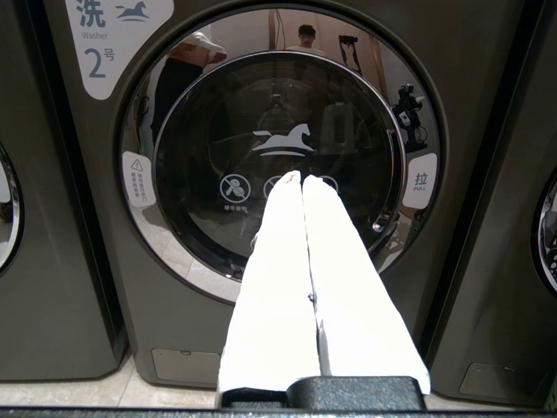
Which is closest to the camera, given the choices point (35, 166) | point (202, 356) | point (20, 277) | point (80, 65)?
point (80, 65)

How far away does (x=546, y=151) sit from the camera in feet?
2.013

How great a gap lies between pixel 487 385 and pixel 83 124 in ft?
3.314

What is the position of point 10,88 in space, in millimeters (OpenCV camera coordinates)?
(-411, -185, 583)

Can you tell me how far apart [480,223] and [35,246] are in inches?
32.89

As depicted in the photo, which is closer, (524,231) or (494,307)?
(524,231)

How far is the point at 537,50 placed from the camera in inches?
22.36

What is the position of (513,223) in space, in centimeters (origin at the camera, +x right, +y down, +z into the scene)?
(40.8, 2.5, 68.4)

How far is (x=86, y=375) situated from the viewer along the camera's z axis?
3.068 ft

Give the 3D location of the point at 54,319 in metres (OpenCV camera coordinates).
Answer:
(-0.491, 0.241, 0.832)

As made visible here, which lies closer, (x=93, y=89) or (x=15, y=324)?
(x=93, y=89)

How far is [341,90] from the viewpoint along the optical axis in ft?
1.914

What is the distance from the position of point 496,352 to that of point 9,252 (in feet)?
3.352

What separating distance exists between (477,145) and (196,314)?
61.3 centimetres

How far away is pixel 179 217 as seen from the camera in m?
0.682

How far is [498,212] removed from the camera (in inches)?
27.14

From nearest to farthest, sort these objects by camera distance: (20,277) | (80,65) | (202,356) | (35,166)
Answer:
1. (80,65)
2. (35,166)
3. (20,277)
4. (202,356)

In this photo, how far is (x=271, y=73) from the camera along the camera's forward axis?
570 millimetres

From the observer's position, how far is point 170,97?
580 mm

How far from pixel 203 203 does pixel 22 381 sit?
0.718 metres

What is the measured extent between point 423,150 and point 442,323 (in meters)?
0.430

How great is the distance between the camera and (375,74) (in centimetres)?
56.9

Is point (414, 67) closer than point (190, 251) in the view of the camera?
Yes
